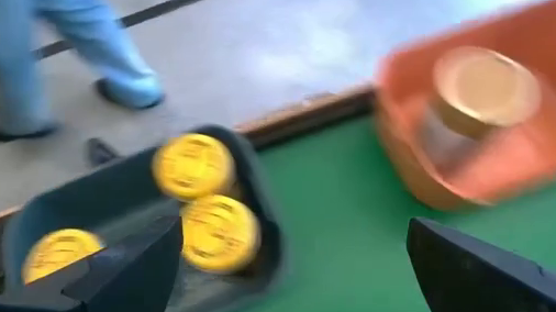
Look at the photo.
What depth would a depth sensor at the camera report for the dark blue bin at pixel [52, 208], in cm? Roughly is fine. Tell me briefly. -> The dark blue bin at pixel [52, 208] sits about 29 cm away.
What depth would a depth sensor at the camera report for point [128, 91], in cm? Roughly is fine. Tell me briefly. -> Point [128, 91] sits about 122 cm away.
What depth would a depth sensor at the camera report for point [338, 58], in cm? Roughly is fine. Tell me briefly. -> Point [338, 58] sits about 139 cm away.
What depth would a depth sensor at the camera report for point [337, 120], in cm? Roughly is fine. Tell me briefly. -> Point [337, 120] sits about 38 cm away.
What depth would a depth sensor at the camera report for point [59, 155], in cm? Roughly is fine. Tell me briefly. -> Point [59, 155] sits about 126 cm away.
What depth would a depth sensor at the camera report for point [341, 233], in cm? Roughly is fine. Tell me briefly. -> Point [341, 233] sits about 34 cm away.
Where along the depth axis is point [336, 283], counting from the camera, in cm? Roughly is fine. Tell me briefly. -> The camera is 33 cm from point [336, 283].
